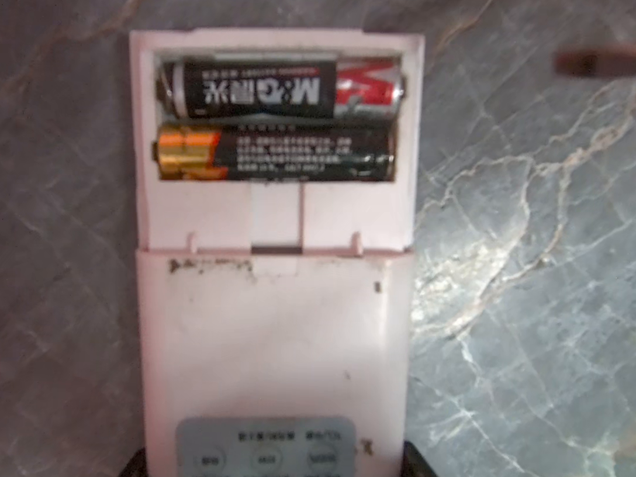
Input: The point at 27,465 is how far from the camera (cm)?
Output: 9 cm
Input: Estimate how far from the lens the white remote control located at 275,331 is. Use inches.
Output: 3 in
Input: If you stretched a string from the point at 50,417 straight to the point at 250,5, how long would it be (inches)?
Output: 4 in
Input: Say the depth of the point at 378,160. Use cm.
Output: 7 cm
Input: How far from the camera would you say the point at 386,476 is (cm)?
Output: 8 cm
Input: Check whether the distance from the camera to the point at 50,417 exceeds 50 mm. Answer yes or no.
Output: yes
